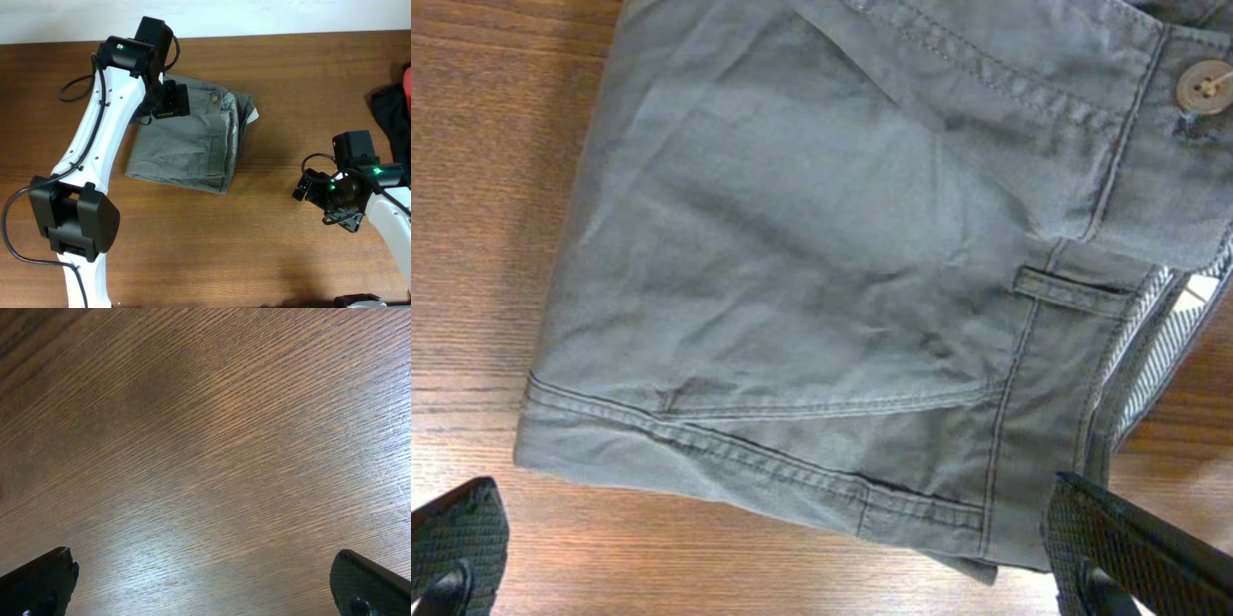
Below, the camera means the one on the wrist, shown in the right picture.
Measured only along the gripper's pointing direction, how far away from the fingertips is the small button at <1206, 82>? 4.2 in.
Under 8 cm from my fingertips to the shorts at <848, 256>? No.
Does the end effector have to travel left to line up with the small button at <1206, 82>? No.
